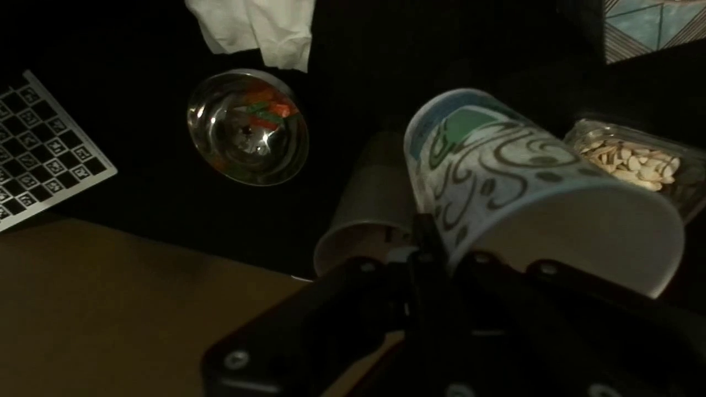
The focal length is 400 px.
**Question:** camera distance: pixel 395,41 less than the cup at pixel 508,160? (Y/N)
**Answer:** N

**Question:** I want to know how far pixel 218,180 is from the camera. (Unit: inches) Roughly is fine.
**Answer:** Around 20 in.

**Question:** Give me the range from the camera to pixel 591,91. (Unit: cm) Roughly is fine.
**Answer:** 38 cm, roughly.

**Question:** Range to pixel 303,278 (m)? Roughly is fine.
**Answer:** Depth: 0.61 m.

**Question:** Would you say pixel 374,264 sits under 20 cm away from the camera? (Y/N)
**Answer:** Y

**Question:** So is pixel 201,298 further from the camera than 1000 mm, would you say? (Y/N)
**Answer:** N

